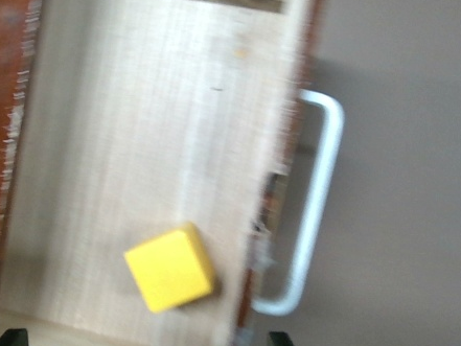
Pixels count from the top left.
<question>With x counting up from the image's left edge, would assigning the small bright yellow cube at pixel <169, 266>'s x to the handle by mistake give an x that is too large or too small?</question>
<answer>too small</answer>
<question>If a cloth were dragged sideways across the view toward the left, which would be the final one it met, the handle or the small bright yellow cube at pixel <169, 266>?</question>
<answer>the small bright yellow cube</answer>
